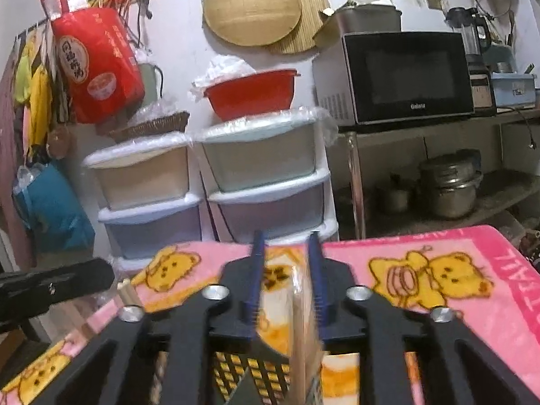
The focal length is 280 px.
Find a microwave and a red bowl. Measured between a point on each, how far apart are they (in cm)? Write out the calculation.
Microwave: at (369, 78), depth ≈ 69.5 cm
Red bowl: at (262, 92), depth ≈ 71.1 cm
Offset across the image ≈ 29.3 cm
Depth offset = 71.1 - 69.5 = 1.6 cm
Distance = √(offset across the image² + depth offset²) = √(29.3² + 1.6²) = 29.3 cm
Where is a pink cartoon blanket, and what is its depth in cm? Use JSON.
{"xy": [471, 270], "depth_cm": 36.7}
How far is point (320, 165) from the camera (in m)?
0.764
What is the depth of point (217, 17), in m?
0.908
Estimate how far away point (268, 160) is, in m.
0.705
